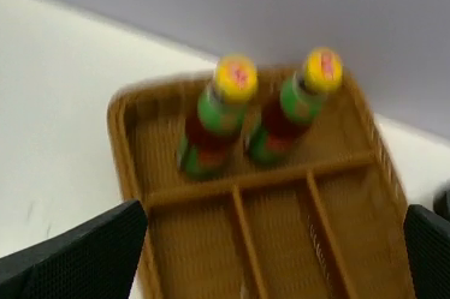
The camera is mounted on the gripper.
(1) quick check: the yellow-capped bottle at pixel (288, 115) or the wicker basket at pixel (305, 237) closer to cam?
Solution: The yellow-capped bottle is nearer.
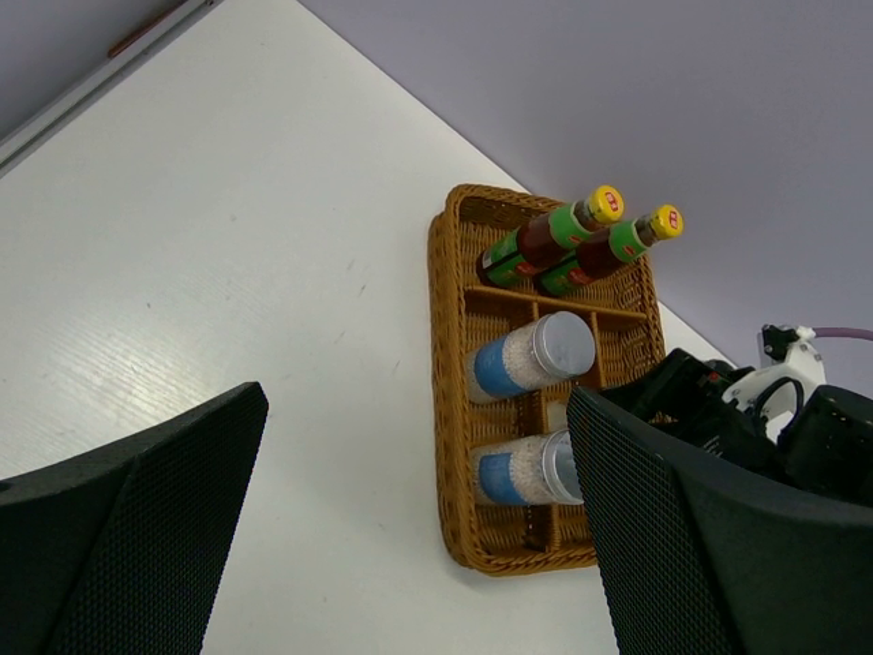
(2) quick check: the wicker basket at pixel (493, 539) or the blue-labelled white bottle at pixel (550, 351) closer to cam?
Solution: The blue-labelled white bottle is nearer.
